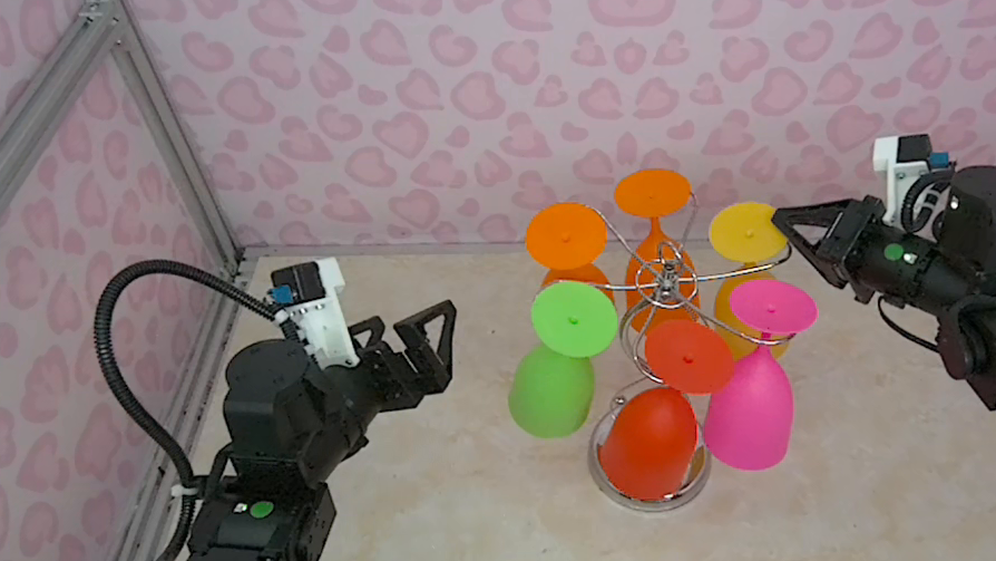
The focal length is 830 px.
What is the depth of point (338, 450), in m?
0.648
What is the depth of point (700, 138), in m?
1.124
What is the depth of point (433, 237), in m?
1.254
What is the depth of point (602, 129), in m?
1.115
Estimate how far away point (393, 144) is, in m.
1.125
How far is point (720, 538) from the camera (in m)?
0.947
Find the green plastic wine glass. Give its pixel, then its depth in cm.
(573, 322), 71.3 cm
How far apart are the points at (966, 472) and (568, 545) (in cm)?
48.3
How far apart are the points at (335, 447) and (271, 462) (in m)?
0.065
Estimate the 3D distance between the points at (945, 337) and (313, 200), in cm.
89.5
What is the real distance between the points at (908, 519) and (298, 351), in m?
0.709
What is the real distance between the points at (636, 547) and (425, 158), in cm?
58.7
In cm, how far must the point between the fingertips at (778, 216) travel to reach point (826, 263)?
9.7
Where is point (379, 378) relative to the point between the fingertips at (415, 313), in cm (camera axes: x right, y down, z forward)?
-1.2, 5.4, -8.7
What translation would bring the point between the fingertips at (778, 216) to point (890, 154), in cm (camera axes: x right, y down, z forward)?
8.8, -4.9, -4.9
